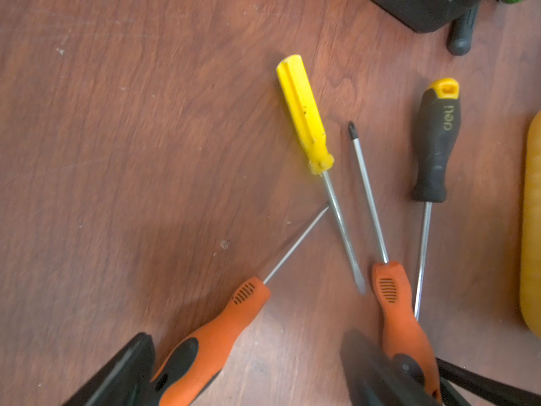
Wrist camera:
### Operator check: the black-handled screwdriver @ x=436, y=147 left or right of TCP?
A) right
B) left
A)

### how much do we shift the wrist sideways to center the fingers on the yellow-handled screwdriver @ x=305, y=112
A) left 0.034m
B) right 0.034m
B)

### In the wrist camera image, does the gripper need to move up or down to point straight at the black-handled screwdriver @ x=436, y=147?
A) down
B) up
B)

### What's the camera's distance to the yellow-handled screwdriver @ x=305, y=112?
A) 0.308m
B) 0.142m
B)

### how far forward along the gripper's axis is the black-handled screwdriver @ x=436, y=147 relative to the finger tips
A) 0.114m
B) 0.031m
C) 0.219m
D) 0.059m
A)

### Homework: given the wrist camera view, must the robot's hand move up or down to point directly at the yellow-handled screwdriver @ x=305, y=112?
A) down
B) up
B)

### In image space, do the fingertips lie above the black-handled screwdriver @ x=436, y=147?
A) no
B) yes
A)

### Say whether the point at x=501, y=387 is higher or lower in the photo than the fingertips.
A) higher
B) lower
B)

